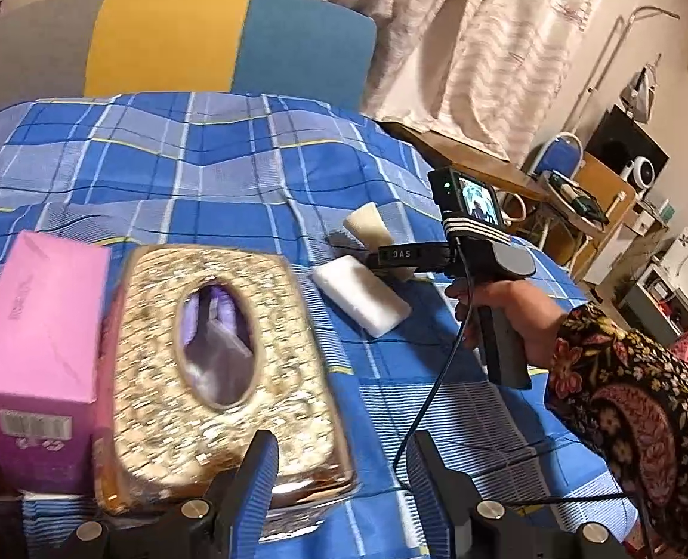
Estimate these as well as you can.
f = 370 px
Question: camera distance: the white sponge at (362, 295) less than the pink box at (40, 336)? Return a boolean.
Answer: false

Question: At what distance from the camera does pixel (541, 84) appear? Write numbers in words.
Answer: one thousand two hundred one millimetres

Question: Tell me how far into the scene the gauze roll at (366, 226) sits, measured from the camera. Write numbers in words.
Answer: four hundred thirty-eight millimetres

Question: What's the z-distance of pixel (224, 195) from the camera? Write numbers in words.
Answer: five hundred thirty-three millimetres

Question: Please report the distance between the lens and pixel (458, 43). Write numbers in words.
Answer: one thousand twenty millimetres

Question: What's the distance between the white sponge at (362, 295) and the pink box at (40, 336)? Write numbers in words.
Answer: two hundred ninety-nine millimetres

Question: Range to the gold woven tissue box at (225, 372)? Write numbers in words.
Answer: one hundred fifty-nine millimetres

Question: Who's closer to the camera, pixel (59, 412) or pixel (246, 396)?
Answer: pixel (59, 412)

